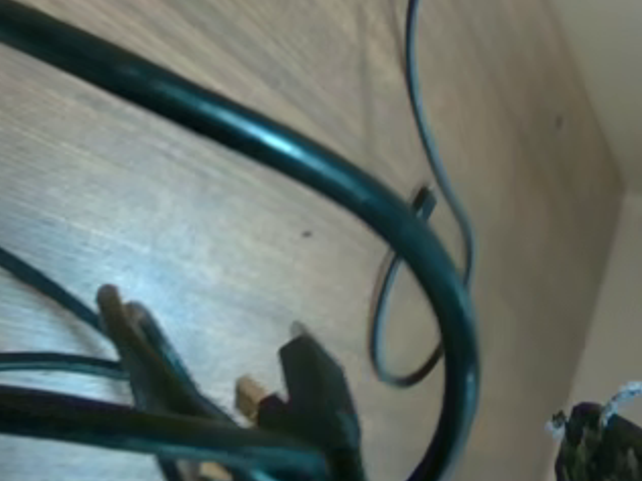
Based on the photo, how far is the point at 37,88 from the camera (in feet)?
0.69

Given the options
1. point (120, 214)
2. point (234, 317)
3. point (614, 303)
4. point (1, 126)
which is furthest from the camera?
point (614, 303)

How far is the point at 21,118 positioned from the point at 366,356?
0.29 meters

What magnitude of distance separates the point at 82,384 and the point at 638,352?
0.82 m

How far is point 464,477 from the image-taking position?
0.64 m

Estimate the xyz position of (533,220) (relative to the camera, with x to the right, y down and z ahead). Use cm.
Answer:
(20.0, -2.0, 64.6)

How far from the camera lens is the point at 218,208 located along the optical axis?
11.56 inches

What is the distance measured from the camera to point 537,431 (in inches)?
32.14

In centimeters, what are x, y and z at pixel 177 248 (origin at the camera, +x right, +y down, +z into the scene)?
(-6.2, 0.3, 27.9)

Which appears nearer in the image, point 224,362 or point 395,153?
point 224,362

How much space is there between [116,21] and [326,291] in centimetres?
20.2

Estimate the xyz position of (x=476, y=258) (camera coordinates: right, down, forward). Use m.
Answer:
(0.125, 0.014, 0.553)

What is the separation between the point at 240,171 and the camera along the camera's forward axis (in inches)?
11.86

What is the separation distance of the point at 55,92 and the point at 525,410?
0.67 meters

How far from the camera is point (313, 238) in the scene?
361mm

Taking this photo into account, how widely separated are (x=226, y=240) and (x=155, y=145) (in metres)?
0.07

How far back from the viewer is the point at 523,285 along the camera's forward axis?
0.66 metres

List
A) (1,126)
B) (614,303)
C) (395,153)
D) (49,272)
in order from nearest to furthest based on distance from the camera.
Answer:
(1,126) < (49,272) < (395,153) < (614,303)

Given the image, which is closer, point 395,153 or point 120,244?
point 120,244

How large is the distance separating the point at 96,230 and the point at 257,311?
0.11m

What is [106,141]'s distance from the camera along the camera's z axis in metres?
0.24

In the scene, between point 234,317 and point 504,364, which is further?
point 504,364

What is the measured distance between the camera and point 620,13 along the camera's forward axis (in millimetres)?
563
